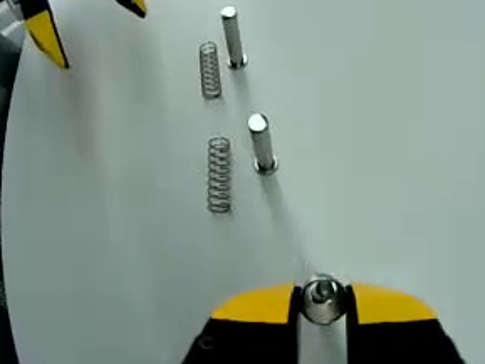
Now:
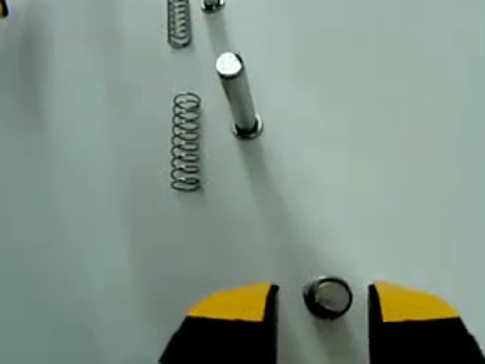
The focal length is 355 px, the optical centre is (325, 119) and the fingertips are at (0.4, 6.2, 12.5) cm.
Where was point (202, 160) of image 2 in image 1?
[231, 189]
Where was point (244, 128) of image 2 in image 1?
[264, 166]
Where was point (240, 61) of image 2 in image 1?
[266, 120]
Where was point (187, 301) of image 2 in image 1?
[213, 302]
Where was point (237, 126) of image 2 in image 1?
[259, 164]
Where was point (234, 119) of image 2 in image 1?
[256, 159]
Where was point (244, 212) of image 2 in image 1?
[265, 231]
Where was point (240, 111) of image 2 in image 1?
[264, 155]
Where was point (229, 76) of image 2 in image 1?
[257, 131]
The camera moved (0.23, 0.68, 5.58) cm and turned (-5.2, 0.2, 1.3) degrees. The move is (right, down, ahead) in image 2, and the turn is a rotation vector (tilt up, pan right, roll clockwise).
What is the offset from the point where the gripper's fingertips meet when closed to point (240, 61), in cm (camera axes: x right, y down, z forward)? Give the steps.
Match in image 1: (266, 120)
Lens distortion: small
Without the rotation = (266, 120) rotated by (5.2, -0.2, -1.3) degrees = (264, 89)
Parallax in y = 89 - 61 = 28 px
Pixels from centre = 89 - 119 = -30 px
Depth = (focal length × move down - pixels from centre × move ahead) / parallax = (355 × 0.68 - (-30) × 5.58) / 28 = (241.4 - (-167.4)) / 28 = 408.8 / 28 = 14.6 cm
Right of the camera ≈ -3.6 cm
Down from the camera ≈ -2.5 cm
Offset = (right, down, depth) - fingertips = (-3.6, -2.5, 14.6) - (0.4, 6.2, 12.5) = (-4.0, -8.7, 2.1) cm
If I closed now, would that point be between the fingertips? no
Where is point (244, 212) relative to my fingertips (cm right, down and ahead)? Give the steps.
Match in image 1: (265, 231)
Lens distortion: small
Without the rotation = (265, 231) rotated by (5.2, -0.2, -1.3) degrees = (267, 198)
Parallax in x = 267 - 244 = 23 px
Pixels from centre = 267 - 325 = -58 px
Depth = (focal length × move right - pixels from centre × move ahead) / parallax = (355 × 0.23 - (-58) × 5.58) / 23 = (81.65 - (-323.64)) / 23 = 405.29 / 23 = 17.6 cm
Right of the camera ≈ -4.2 cm
Down from the camera ≈ 4.8 cm
Offset = (right, down, depth) - fingertips = (-4.2, 4.8, 17.6) - (0.4, 6.2, 12.5) = (-4.6, -1.4, 5.1) cm
If I closed now, would that point be between the fingertips? no
